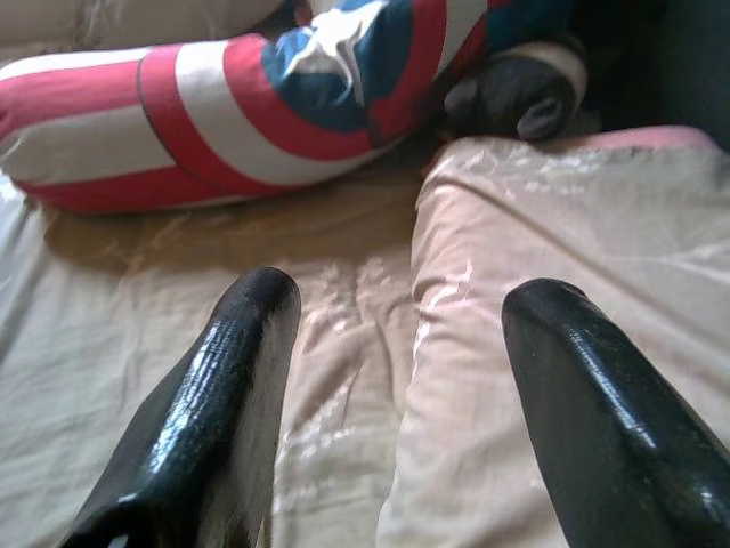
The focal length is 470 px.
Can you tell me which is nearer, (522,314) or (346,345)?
(522,314)

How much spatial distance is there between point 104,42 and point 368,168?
0.714 meters

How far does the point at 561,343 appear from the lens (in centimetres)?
7.7

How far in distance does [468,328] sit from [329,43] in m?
0.406

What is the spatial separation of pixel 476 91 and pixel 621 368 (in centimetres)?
58.0

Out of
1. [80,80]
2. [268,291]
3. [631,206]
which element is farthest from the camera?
[80,80]

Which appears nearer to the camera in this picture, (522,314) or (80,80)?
(522,314)

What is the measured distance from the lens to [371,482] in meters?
0.403

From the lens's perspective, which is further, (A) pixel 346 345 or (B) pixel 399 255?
(B) pixel 399 255

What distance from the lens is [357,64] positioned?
572 millimetres

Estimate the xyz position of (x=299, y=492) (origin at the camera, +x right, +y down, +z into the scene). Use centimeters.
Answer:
(-6.1, 19.1, 39.9)

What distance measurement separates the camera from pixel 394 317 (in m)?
0.534

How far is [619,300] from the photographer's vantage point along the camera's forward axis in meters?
0.395

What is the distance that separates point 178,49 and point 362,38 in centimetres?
23.0

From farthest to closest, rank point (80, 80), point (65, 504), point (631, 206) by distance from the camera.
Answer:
1. point (80, 80)
2. point (631, 206)
3. point (65, 504)

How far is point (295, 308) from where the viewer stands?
0.337ft

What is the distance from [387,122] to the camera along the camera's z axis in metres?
0.610

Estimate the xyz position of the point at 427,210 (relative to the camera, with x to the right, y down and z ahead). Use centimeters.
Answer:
(7.0, -7.5, 55.8)

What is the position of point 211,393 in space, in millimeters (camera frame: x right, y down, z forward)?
(-21, 16, 60)

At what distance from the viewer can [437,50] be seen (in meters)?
0.588

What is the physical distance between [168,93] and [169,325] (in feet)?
0.898

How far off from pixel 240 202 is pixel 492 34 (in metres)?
0.411

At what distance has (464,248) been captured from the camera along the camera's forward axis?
1.548 ft
